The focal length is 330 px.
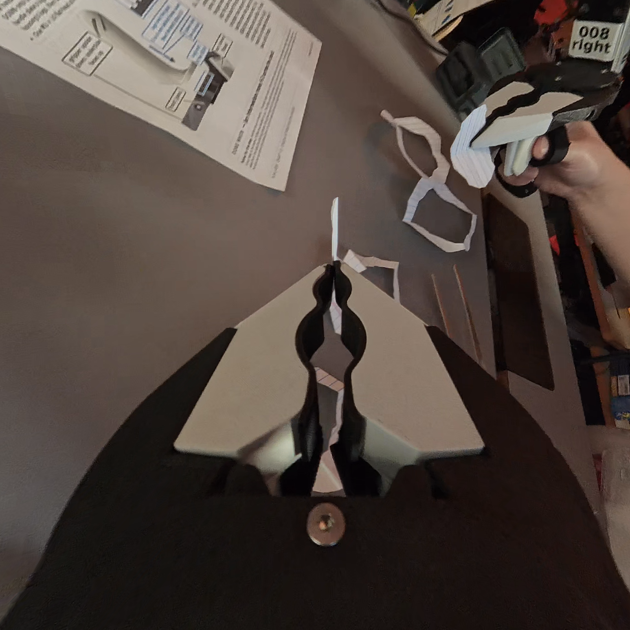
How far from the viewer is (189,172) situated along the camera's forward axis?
209 mm

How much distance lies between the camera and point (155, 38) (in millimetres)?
224

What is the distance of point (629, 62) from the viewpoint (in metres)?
3.619

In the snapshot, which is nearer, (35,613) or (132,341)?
(35,613)

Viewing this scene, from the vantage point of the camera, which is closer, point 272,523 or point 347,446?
point 272,523

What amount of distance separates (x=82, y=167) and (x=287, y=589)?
0.694 ft

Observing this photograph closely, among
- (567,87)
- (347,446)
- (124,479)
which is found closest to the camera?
(124,479)

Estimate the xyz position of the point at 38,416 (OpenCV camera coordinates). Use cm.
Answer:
(-11.1, 4.0, 14.5)

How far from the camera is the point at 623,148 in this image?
12.638 ft

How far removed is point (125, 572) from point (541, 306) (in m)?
0.497

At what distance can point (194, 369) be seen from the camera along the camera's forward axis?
0.283 ft

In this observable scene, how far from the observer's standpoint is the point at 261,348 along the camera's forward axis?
0.091 m

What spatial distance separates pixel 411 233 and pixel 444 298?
7.2 cm

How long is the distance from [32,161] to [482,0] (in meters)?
1.058

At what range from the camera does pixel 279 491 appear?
0.601 feet

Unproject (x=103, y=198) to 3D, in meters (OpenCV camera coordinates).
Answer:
(-0.112, -0.063, 0.180)

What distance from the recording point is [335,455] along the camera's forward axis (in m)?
0.206
